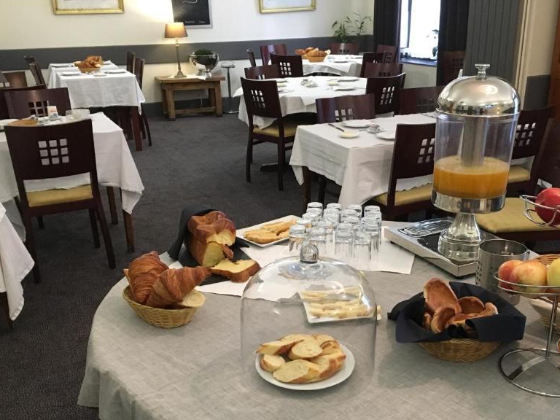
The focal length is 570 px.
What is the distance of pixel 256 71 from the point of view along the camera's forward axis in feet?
16.3

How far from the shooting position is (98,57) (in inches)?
226

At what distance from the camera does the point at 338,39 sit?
7729 millimetres

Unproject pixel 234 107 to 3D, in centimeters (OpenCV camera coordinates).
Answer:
(-60, -136, 755)

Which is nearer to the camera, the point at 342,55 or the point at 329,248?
the point at 329,248

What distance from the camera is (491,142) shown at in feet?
5.17

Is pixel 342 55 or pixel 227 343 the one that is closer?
pixel 227 343

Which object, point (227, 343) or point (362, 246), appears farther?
point (362, 246)

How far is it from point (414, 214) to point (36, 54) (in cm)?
506

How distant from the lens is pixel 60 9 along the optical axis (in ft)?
21.6

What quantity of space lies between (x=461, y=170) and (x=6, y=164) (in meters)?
2.28

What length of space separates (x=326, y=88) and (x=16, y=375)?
310 cm

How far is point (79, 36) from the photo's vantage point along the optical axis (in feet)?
22.1

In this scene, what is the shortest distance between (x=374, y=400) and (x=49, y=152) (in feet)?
7.19

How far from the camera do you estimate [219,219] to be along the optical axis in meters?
1.51

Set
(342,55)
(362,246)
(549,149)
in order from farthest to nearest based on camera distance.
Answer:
(342,55) → (549,149) → (362,246)

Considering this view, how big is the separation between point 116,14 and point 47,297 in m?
5.00

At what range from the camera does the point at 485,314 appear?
1042 mm

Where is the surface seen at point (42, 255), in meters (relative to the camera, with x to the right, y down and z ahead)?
(-1.30, 0.25, 3.18)

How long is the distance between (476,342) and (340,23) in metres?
7.37

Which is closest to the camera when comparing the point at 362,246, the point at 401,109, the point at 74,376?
the point at 362,246

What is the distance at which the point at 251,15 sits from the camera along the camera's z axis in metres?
7.37

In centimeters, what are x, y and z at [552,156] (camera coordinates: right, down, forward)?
(128, -25, 260)
